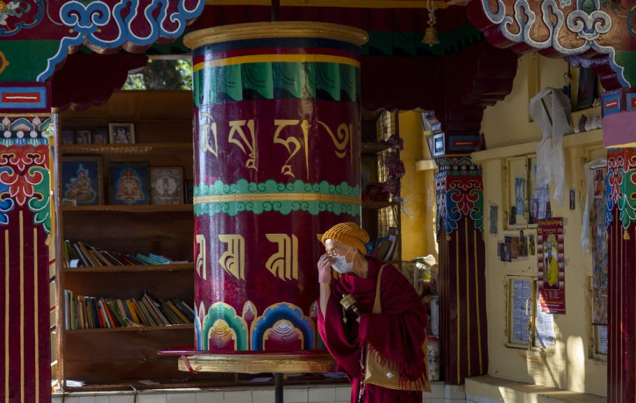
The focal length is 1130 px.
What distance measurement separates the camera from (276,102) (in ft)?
19.2

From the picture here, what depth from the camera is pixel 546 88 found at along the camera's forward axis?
7.87m

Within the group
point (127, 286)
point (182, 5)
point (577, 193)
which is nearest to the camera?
point (182, 5)

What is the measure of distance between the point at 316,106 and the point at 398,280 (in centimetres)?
101

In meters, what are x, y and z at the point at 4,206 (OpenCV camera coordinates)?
(-1.50, 0.02, 5.45)

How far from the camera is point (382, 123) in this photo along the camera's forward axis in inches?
388

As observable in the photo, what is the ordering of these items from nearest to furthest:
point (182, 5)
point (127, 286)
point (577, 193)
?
1. point (182, 5)
2. point (577, 193)
3. point (127, 286)

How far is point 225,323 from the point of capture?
588 cm

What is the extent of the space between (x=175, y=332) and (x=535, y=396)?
9.78ft

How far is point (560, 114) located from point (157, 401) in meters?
3.68

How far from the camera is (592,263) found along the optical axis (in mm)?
7516

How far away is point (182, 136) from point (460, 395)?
3.07 meters

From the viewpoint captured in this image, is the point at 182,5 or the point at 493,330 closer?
the point at 182,5

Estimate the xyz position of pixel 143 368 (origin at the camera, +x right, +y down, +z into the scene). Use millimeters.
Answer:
(-1406, 1346, 9133)

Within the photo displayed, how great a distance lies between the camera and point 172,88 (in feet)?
50.5

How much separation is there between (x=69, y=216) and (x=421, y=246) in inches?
134

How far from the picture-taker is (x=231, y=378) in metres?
9.02

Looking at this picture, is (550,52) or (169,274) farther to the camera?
(169,274)

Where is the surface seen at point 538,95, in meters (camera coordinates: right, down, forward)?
(1.54, -0.74, 7.93)

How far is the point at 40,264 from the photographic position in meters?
5.48

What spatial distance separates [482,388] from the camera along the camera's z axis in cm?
871

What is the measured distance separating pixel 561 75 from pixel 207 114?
300cm

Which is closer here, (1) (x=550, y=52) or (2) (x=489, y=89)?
(1) (x=550, y=52)
